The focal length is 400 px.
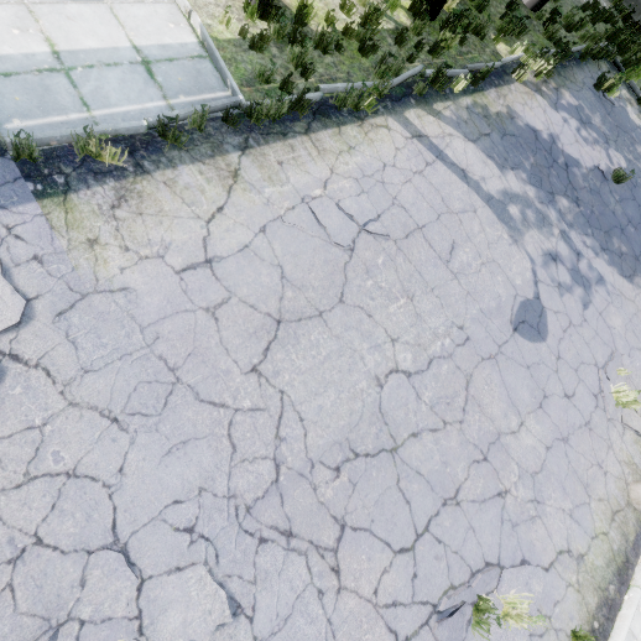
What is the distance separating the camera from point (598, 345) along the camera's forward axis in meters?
7.97

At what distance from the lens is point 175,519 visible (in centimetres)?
372

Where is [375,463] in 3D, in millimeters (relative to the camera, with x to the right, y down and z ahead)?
(654, 1724, 4907)

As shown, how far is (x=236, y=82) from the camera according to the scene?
18.8 ft

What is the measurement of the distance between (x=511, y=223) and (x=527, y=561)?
5725mm

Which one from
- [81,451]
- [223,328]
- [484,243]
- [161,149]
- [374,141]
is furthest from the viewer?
[484,243]

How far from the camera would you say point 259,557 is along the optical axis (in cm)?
397

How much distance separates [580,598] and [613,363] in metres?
4.18

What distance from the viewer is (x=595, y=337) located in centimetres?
802

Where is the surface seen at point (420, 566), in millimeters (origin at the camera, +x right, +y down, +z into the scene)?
(1146, 2855, 4780)

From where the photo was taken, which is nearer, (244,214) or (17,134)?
(17,134)

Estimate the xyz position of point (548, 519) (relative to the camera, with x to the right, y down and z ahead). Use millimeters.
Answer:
(3257, 2837, 5966)

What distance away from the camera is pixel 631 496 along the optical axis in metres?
6.97

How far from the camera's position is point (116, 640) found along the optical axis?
10.7 ft

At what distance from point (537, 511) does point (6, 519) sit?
6.38 metres

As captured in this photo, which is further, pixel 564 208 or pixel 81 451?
pixel 564 208

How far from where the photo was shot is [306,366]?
15.9ft

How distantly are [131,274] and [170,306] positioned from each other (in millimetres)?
532

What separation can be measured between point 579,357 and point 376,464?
16.3 feet

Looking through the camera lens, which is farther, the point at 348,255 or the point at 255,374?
the point at 348,255

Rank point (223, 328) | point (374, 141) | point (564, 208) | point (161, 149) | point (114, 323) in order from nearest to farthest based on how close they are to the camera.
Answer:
point (114, 323) < point (223, 328) < point (161, 149) < point (374, 141) < point (564, 208)

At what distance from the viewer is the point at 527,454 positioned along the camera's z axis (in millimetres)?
6165

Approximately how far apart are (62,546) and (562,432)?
696 centimetres
